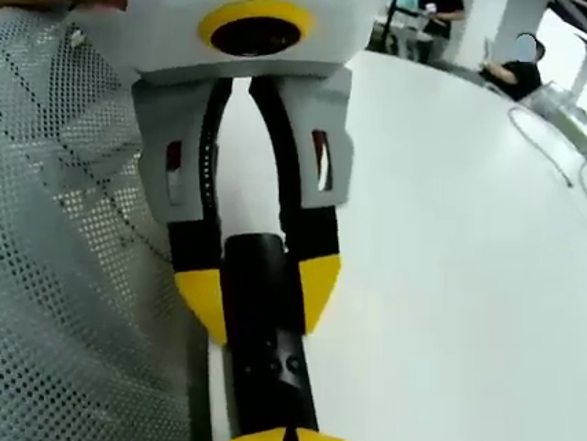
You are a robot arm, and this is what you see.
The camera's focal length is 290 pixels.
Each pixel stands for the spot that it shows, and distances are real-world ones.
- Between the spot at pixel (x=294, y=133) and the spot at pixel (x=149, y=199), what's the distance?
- 7.0 cm
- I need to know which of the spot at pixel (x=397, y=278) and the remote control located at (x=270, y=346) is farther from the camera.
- the spot at pixel (x=397, y=278)
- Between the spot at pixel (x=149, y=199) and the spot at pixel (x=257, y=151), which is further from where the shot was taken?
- the spot at pixel (x=257, y=151)
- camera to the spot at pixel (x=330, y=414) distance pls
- 12.3 cm
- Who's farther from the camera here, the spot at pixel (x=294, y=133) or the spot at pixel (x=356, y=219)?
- the spot at pixel (x=356, y=219)
